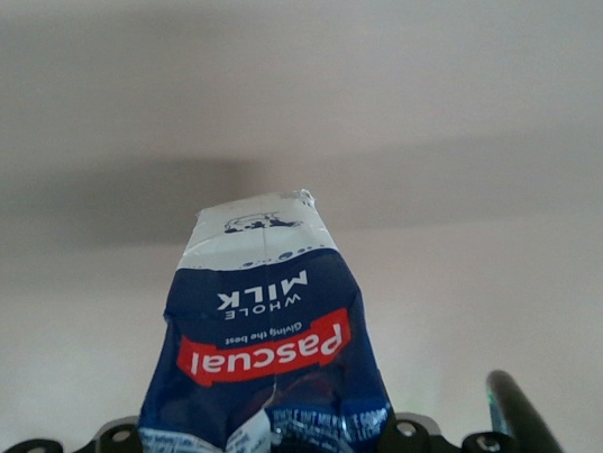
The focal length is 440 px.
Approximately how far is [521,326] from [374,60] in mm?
362

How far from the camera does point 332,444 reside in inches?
4.00

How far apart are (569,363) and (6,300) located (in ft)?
2.181

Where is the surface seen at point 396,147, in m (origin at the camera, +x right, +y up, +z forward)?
(0.084, 0.069, 0.383)

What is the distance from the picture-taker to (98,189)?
0.387m

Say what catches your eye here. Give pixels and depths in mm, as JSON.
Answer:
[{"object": "carton", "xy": [266, 337], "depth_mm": 123}]

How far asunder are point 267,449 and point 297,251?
86 mm

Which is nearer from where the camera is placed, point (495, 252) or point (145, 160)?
point (145, 160)

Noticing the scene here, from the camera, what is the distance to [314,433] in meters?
0.100

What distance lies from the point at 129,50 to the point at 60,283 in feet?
0.816

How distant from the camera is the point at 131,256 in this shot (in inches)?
16.79

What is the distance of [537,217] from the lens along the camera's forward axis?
43.0cm

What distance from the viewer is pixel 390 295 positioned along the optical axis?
471 millimetres

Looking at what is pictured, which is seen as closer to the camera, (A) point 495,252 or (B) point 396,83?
(B) point 396,83

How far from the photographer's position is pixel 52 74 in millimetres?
334

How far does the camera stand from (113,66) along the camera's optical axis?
33.4 centimetres

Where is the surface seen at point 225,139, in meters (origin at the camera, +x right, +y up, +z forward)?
(-0.065, 0.074, 0.370)

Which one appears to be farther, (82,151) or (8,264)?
(8,264)
